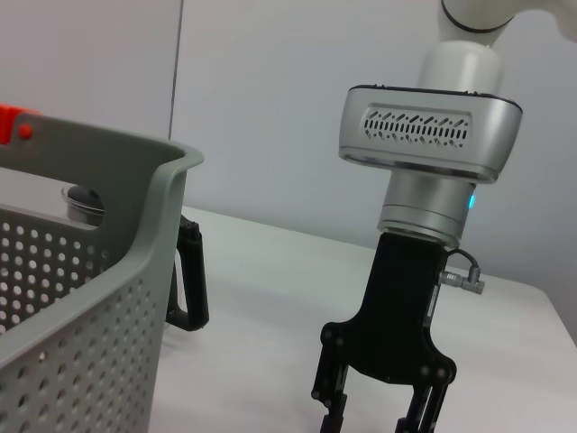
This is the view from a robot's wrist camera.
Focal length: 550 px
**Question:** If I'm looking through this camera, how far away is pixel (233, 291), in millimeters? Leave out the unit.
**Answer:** 594

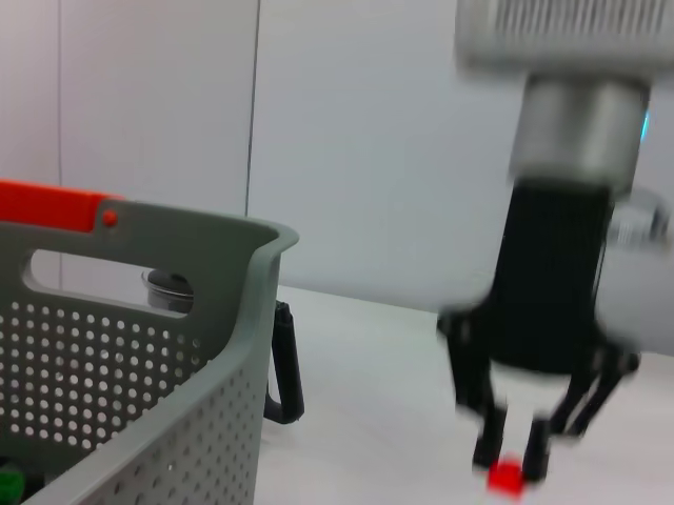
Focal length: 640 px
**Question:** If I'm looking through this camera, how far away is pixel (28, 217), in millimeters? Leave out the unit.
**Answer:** 381

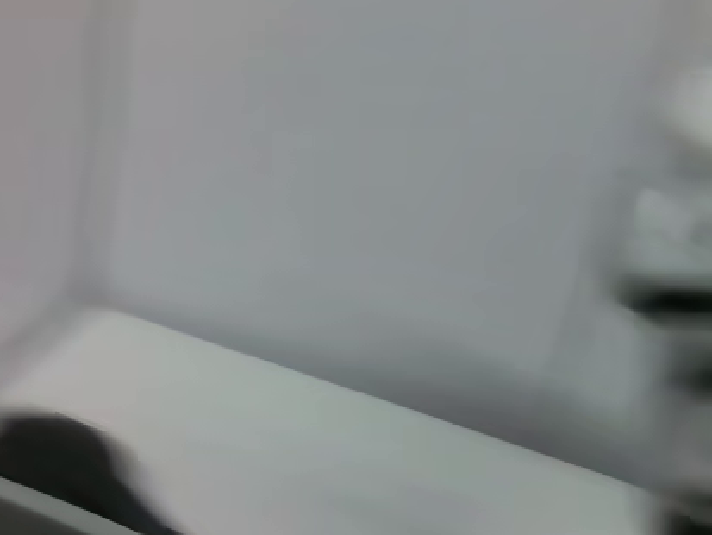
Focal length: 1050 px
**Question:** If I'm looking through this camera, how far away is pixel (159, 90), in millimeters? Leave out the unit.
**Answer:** 808

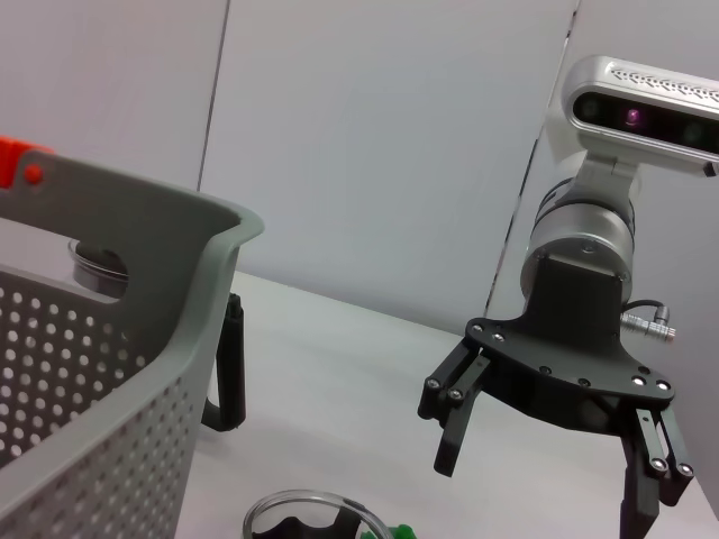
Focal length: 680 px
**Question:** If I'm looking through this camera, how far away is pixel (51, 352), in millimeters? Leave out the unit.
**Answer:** 342

